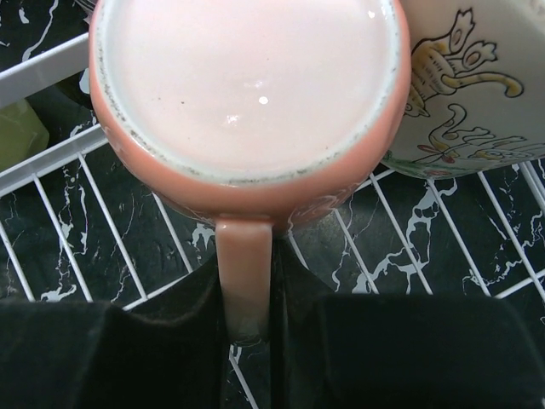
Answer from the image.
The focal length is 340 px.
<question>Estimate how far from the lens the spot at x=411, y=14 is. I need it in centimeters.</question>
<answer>8.8 cm.</answer>
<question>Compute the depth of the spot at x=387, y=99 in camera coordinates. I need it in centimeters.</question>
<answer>7.9 cm.</answer>
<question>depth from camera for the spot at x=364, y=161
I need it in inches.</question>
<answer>3.2 in.</answer>
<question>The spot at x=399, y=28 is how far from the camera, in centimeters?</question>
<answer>8.2 cm.</answer>
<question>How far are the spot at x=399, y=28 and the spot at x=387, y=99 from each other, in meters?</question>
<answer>0.019 m.</answer>
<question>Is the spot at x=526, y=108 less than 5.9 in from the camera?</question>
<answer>Yes.</answer>
